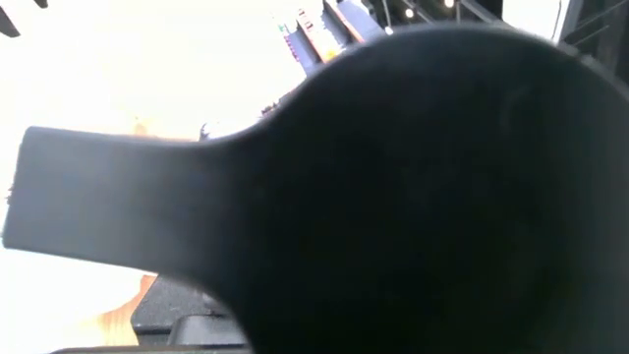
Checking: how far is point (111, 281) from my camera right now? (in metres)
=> Looks like 0.441 metres.
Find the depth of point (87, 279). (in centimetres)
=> Maybe 42.1 centimetres.
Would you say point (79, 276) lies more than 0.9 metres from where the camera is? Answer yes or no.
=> No.
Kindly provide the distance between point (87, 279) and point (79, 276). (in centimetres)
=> They're about 1.4 centimetres apart.
